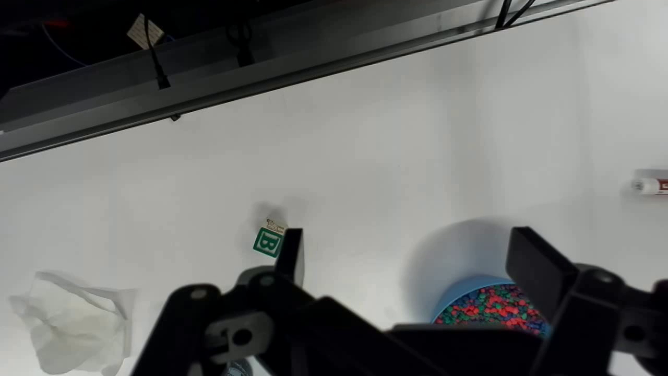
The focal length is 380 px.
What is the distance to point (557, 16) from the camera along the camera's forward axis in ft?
1.309

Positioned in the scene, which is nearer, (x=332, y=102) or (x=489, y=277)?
(x=332, y=102)

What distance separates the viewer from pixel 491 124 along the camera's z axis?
42.7 cm

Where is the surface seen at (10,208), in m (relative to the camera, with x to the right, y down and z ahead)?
(-0.395, 0.021, 0.464)

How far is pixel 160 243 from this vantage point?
1.556 feet

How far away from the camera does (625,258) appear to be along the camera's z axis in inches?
18.55

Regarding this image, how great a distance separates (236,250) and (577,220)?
0.415 metres

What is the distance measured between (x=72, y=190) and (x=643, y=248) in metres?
0.692

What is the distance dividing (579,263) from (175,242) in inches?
19.65

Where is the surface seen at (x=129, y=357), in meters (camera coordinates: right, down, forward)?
(-0.282, 0.227, 0.521)

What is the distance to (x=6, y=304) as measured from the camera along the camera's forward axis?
0.499 m

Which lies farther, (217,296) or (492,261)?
(492,261)

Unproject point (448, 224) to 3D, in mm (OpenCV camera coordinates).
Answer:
(135, 40, 463)

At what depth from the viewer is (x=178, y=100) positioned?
452 mm

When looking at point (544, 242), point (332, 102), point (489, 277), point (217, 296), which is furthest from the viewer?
point (489, 277)

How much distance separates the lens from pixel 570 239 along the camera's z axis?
0.466 metres

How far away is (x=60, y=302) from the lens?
490mm

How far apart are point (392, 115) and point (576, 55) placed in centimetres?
20.2

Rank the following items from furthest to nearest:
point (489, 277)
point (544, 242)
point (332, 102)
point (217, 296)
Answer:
point (489, 277) > point (332, 102) > point (544, 242) > point (217, 296)

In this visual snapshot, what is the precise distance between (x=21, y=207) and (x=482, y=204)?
0.554 m

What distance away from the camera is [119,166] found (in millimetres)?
449

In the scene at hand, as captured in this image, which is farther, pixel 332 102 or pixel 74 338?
pixel 74 338

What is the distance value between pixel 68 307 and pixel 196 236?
0.196 m
